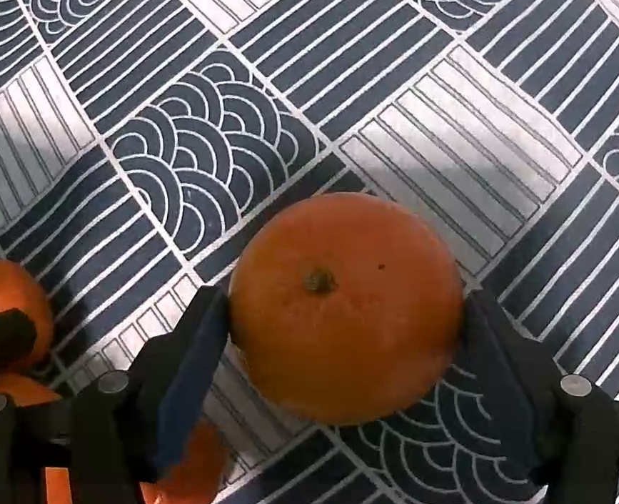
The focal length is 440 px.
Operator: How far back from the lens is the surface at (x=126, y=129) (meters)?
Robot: 0.179 m.
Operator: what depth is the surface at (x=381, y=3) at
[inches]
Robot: 6.7 in.
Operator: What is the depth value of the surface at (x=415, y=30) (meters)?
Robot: 0.167 m.
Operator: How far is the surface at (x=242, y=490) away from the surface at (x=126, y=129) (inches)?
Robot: 6.1 in.
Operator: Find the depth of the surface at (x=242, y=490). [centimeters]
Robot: 14.0 cm.
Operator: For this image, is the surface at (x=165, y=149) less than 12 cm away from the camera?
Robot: Nope.
